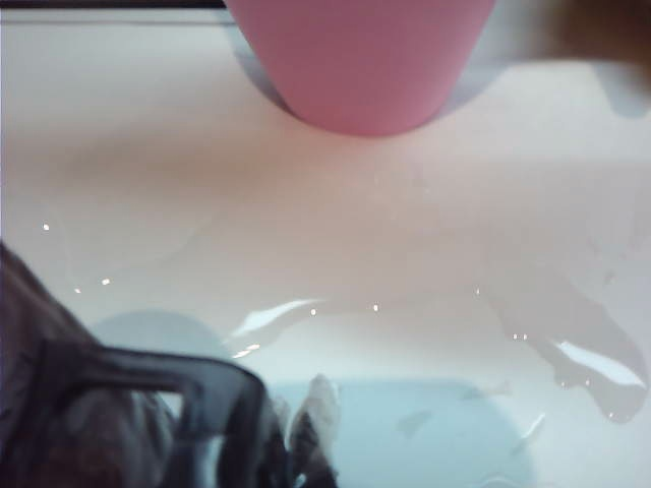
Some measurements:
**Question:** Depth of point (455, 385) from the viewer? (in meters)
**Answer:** About 0.141 m

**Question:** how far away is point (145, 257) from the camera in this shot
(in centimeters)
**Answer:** About 18.4 cm

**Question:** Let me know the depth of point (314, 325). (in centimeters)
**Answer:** About 15.9 cm

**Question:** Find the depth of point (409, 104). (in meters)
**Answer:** About 0.190 m

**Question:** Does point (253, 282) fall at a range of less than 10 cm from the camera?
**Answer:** No

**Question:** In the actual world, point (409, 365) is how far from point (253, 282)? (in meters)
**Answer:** About 0.064 m

